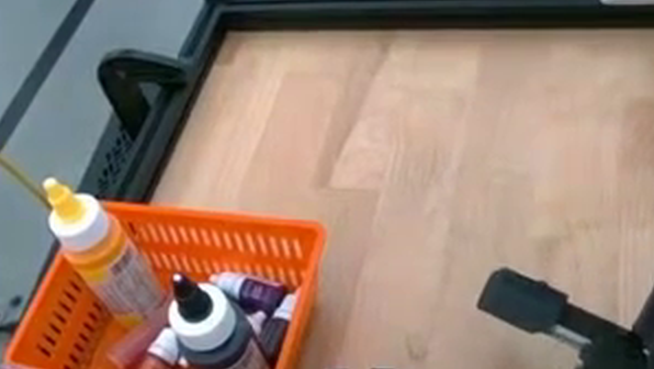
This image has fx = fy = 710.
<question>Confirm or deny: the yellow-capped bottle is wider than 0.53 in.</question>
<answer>yes</answer>
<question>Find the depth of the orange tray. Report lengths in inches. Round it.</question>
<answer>16</answer>
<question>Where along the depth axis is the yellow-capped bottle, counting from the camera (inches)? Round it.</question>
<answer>14</answer>
